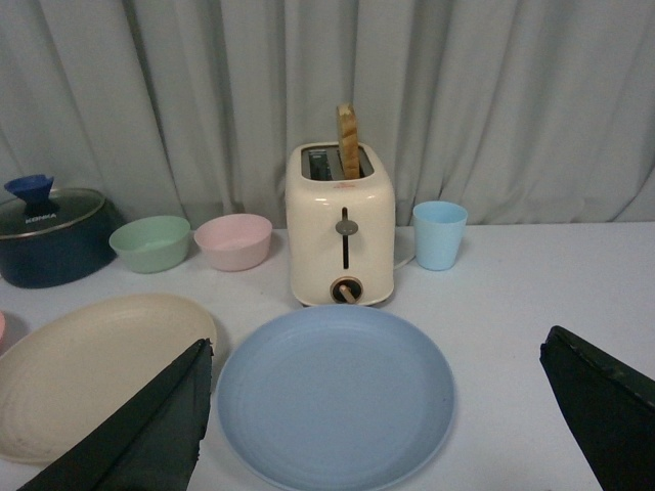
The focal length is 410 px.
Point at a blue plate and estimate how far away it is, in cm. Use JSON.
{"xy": [335, 398], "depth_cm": 40.6}
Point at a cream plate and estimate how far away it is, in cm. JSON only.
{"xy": [69, 373], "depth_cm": 44.0}
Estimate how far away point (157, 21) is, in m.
0.55
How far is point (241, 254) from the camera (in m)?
0.60
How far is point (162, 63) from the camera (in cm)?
57.9
